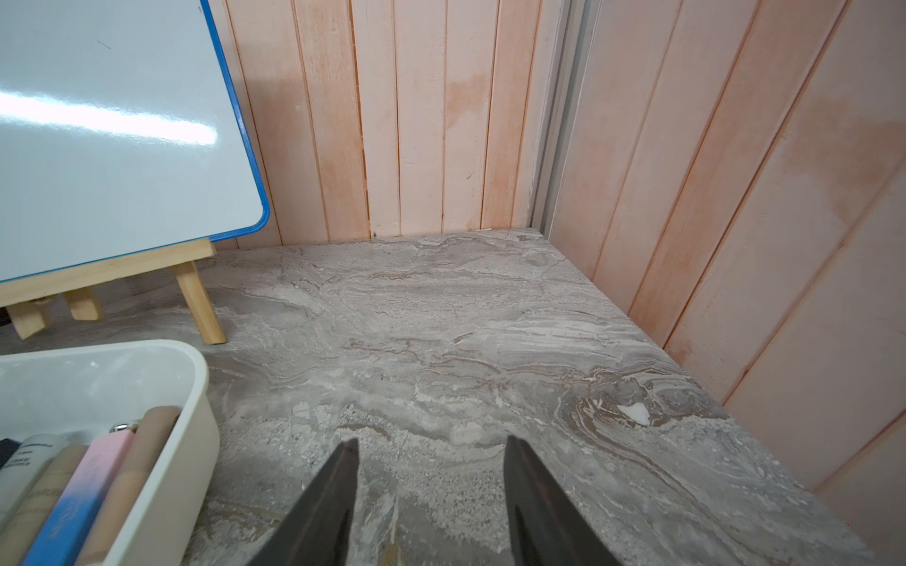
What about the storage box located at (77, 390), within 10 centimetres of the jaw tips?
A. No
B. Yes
A

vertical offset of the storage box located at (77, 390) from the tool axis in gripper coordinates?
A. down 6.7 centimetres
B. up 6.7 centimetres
A

